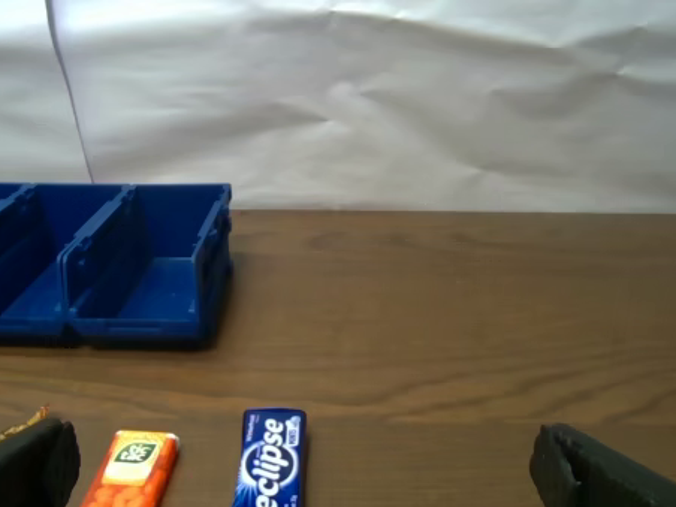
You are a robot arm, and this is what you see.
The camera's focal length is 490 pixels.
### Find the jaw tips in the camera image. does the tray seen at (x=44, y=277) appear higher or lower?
Higher

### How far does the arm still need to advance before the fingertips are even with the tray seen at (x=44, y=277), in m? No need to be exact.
Around 0.33 m

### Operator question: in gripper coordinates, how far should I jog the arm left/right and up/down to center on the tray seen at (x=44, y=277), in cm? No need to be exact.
26 cm to the left, 15 cm down

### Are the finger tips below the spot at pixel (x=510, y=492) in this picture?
No

